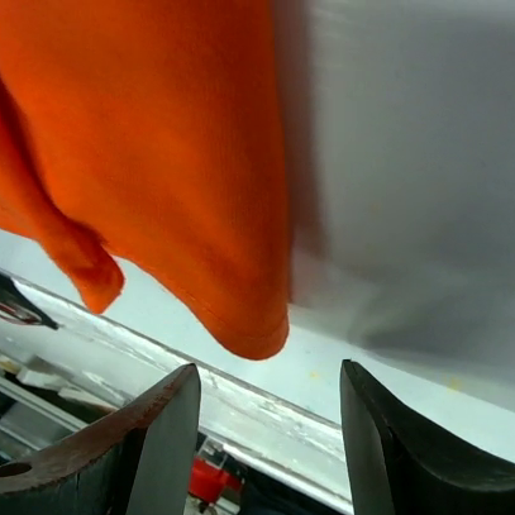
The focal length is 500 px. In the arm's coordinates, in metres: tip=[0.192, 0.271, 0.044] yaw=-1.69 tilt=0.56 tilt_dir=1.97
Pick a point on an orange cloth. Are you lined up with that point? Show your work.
Orange cloth: pixel (91, 127)
Going straight down, the gripper lands at: (279, 354)
Gap right in the picture ≈ -0.037 m
Gap up in the picture ≈ 0.075 m
Picture right, in the arm's axes = (cos(yaw), sin(yaw)) = (cos(-1.69), sin(-1.69)) = (-0.119, -0.993)
Picture up, in the arm's axes = (-sin(yaw), cos(yaw)) = (0.993, -0.119)
Move = gap right · picture right + gap up · picture up = -0.037 · (-0.119, -0.993) + 0.075 · (0.993, -0.119) = (0.079, 0.028) m
Goal = tip + move = (0.192, 0.271) + (0.079, 0.028) = (0.271, 0.299) m
Length of the move = √(0.079² + 0.028²) = 0.084 m
Lined up (within 0.02 m)? 0.084 ≥ 0.02, so no
